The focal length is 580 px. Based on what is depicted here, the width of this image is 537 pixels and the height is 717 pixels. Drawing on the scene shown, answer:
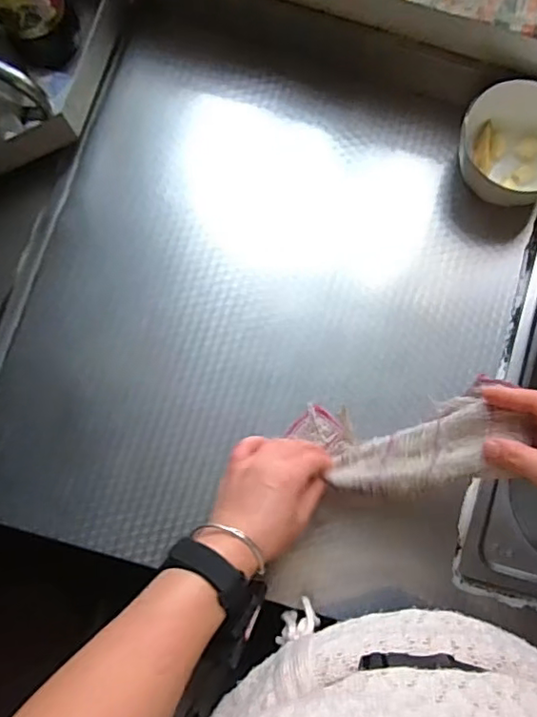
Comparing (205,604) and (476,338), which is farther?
(476,338)

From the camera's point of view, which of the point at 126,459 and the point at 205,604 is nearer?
the point at 205,604

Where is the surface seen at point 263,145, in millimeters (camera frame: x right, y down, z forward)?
(-1, -215, 631)

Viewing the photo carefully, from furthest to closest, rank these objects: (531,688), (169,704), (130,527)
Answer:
1. (130,527)
2. (169,704)
3. (531,688)

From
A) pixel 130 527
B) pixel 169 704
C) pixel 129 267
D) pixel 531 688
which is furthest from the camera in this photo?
pixel 129 267

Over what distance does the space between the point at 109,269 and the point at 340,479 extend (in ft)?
1.018

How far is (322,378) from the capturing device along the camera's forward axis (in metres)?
0.570

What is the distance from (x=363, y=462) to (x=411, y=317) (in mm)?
162

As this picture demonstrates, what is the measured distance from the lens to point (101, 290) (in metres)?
0.609

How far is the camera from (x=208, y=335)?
1.943 feet

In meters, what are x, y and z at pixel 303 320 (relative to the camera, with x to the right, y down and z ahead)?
(0.037, -0.035, 0.583)

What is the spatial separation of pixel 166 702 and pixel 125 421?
0.278 metres

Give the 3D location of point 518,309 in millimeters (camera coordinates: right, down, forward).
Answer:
(255, -49, 572)

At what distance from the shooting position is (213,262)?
607mm

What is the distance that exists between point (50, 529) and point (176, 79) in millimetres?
471

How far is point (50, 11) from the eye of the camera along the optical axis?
0.583 m

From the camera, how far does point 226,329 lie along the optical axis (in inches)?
23.24

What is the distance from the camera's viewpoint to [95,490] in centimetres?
56.4

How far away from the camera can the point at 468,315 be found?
1.890ft

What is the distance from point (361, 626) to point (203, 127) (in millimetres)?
508

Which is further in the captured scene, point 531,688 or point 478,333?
point 478,333

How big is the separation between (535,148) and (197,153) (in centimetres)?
35.0

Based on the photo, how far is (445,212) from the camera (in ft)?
1.986
